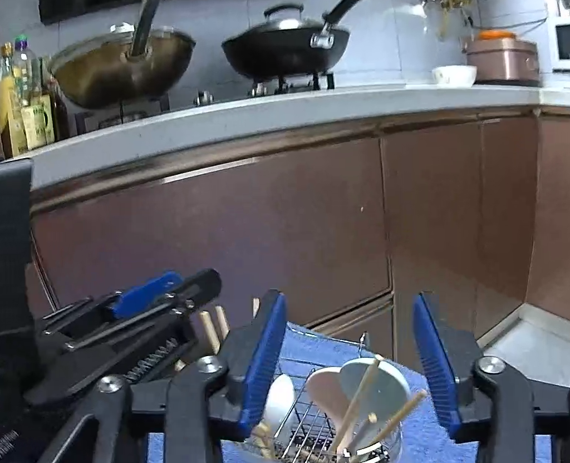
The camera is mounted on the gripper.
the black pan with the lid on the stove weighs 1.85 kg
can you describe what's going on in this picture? it's a kitchen seen from low down, with brown cabinets under a pale curved countertop that has two pans on stove burners and some bottles at the left end. in front, dark gripper fingers with blue pads are near a wire basket holding spoons and sticks on a blue surface.
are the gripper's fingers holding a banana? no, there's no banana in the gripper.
Tell me the distance between the camera and the white counter located at [286, 104]. Measure in cm. It's about 45.5 cm away.
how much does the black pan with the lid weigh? 1.85 kg
Along the viewing direction, how far away is pixel [309, 6] (cm)? Somewhere near 95.8 cm.
